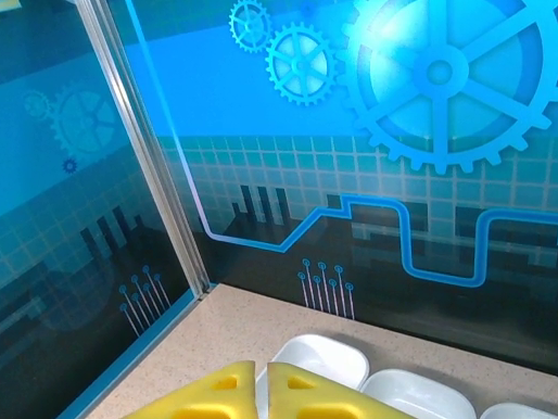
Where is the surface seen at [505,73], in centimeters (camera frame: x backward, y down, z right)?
(-52.6, -16.3, 27.1)

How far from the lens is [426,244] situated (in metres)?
0.705

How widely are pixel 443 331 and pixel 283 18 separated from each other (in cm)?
59.9

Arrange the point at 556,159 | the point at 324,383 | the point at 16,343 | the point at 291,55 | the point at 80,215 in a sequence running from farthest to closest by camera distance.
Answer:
1. the point at 80,215
2. the point at 16,343
3. the point at 291,55
4. the point at 556,159
5. the point at 324,383

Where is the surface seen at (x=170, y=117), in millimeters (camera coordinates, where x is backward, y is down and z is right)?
(-869, -188, -222)

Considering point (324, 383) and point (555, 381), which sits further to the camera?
point (555, 381)

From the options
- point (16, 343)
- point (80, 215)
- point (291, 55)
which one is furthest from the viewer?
point (80, 215)

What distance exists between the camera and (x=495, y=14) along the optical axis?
0.501 metres

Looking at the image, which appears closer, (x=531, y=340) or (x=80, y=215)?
(x=531, y=340)

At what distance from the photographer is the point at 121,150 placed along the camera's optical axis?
2.915 feet

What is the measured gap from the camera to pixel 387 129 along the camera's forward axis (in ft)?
2.103

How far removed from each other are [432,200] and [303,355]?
370 mm

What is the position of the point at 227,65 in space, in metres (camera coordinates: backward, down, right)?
(-0.732, -0.245, -0.089)

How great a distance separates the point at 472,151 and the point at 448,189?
69mm

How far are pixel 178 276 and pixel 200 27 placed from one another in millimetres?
601

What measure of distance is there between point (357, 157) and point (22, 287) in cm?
63.2

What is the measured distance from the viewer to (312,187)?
769 millimetres

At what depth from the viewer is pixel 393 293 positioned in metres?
0.795

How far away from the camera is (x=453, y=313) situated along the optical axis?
745 millimetres

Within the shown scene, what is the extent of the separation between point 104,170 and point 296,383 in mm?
867

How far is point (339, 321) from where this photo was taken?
34.82 inches

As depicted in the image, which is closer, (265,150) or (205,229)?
(265,150)

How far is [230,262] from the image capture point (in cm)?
102.0
